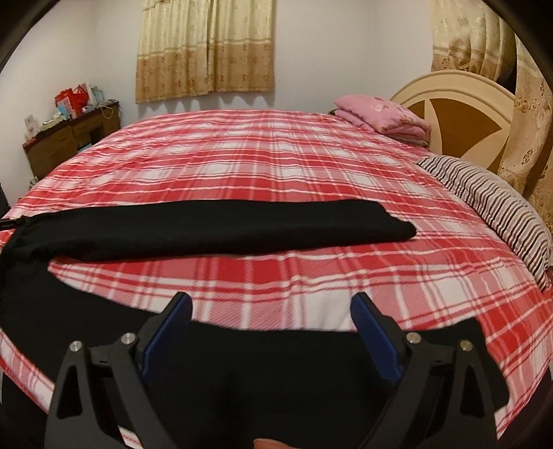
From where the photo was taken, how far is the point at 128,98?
1.711m

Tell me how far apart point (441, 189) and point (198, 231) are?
652 mm

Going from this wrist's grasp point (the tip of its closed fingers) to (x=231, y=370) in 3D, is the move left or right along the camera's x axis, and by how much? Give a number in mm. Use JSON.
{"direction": "left", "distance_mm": 33}

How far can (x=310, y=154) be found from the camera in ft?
1.783

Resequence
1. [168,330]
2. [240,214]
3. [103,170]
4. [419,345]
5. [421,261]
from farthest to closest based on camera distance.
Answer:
1. [103,170]
2. [240,214]
3. [421,261]
4. [168,330]
5. [419,345]

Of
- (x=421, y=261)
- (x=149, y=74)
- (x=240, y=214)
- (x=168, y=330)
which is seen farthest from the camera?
(x=149, y=74)

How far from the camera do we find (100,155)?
22.11 inches

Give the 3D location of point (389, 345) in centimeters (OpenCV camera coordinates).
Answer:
(4.9, 4.5, 6.8)

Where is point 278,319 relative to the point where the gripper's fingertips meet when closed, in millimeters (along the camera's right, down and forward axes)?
(7, 41, 56)

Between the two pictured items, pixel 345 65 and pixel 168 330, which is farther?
pixel 345 65

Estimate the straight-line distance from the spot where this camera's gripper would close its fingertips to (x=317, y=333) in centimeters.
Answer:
7.3

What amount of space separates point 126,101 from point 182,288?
2810mm

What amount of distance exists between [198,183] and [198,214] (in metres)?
0.123

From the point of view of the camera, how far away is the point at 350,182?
426 millimetres

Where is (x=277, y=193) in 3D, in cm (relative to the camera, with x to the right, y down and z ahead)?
(1.4, -7.5, 37.0)

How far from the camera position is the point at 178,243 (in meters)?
0.242

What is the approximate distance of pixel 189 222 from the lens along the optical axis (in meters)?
0.275

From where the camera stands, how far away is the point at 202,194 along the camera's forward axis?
356 mm

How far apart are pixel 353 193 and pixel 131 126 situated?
1.355m

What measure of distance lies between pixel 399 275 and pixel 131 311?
0.298m

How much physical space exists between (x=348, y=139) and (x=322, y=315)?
747 mm

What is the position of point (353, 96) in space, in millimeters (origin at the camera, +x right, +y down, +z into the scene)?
(546, -905, 1075)

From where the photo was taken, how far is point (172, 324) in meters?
0.087

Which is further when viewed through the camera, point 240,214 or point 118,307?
point 240,214

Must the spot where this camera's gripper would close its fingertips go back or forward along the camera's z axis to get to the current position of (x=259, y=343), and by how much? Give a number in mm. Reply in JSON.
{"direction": "forward", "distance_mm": 36}

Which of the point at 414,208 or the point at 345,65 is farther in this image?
the point at 345,65

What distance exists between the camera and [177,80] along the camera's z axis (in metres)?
1.641
